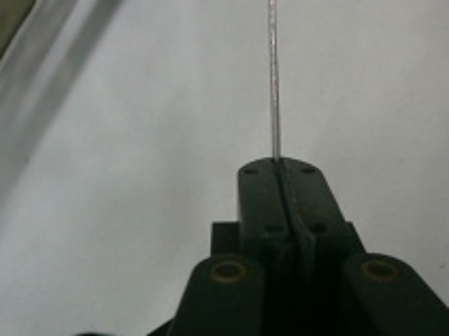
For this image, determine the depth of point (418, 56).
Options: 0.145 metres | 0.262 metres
0.145 metres
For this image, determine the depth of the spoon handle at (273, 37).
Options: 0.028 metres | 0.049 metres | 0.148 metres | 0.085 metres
0.148 metres
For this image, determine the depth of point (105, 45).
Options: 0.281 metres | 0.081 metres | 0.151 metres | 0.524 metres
0.151 metres
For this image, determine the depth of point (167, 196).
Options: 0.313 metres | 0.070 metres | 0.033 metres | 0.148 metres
0.148 metres
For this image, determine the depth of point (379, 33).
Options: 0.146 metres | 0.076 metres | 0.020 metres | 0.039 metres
0.146 metres
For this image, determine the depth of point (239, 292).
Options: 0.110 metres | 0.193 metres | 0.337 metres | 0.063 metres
0.063 metres
